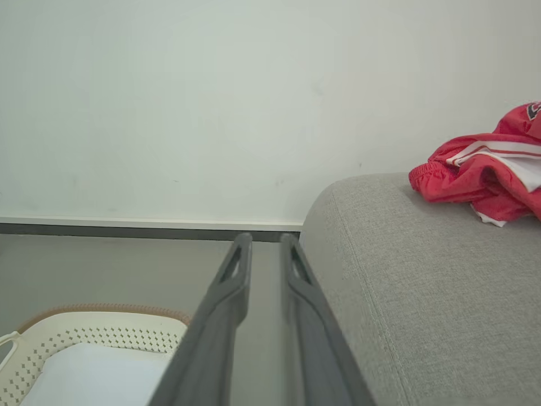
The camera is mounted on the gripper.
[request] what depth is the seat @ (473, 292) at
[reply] 230 mm
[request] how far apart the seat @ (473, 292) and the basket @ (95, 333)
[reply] 564 mm
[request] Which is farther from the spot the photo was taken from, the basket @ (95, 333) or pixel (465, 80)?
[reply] pixel (465, 80)
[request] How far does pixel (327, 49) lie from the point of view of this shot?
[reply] 585 mm
